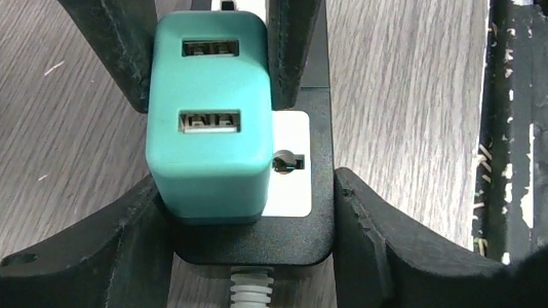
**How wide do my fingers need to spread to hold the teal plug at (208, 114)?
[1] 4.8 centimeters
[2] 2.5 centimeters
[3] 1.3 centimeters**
2

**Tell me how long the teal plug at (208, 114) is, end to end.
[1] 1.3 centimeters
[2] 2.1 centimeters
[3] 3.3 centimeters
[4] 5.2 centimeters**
4

